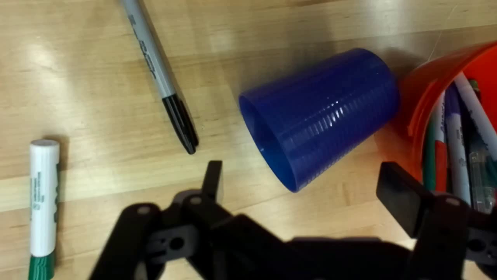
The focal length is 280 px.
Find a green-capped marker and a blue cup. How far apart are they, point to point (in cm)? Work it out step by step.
Green-capped marker: pixel (44, 148), depth ≈ 20.6 cm
Blue cup: pixel (313, 113), depth ≈ 18.0 cm
Difference in the image plane ≈ 19.0 cm
Depth difference = 20.6 − 18.0 = 2.6 cm
Total distance = √(difference in the image plane² + depth difference²) = √(19.0² + 2.6²) = 19.2 cm
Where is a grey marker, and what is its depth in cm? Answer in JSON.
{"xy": [173, 104], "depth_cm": 22.0}
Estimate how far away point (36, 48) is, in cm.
20.7
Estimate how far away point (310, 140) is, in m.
0.18
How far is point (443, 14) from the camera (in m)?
0.26
